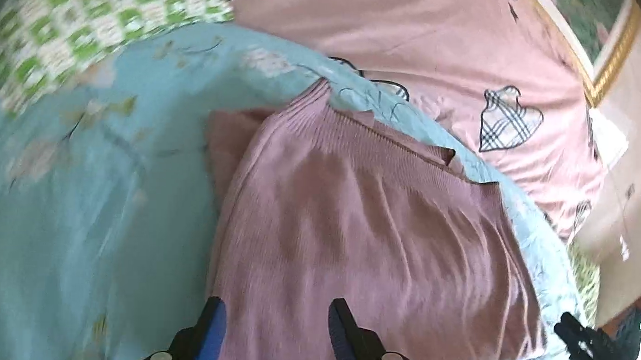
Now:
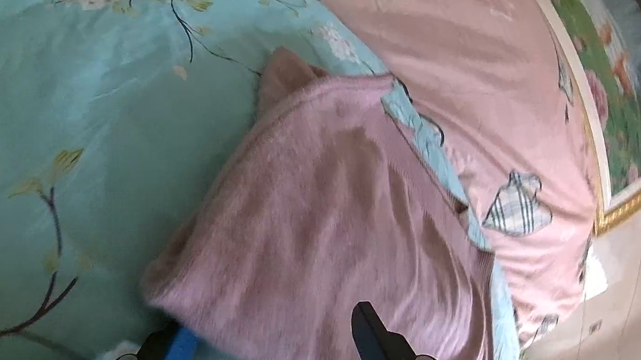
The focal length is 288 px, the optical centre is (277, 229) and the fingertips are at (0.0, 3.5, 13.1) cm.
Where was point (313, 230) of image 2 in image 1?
[294, 297]
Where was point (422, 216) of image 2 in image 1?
[407, 196]
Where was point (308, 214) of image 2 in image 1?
[285, 286]
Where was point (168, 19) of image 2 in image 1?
[107, 144]
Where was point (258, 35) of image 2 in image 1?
[190, 102]
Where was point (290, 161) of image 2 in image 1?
[254, 248]
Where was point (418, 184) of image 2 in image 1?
[393, 166]
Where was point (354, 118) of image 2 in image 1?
[305, 145]
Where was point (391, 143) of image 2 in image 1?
[352, 142]
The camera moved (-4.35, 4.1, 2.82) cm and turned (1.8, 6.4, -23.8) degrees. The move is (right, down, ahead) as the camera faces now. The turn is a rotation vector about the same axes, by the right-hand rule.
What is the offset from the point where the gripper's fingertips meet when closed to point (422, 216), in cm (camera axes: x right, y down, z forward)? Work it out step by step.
In image 1: (407, 196)
Lens distortion: too large to triangulate
Depth ≈ 27.4 cm
Right of the camera ≈ 15.3 cm
Down from the camera ≈ -1.4 cm
Offset = (right, down, depth) - fingertips = (15.3, -1.4, 27.4) - (0.0, 3.5, 13.1) = (15.3, -4.9, 14.3) cm
Between the fingers? no
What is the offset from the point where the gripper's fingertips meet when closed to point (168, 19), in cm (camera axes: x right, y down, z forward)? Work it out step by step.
In image 1: (107, 144)
Lens distortion: too large to triangulate
Depth ≈ 17.1 cm
Right of the camera ≈ -8.6 cm
Down from the camera ≈ -16.8 cm
Offset = (right, down, depth) - fingertips = (-8.6, -16.8, 17.1) - (0.0, 3.5, 13.1) = (-8.6, -20.3, 4.0) cm
Between the fingers? no
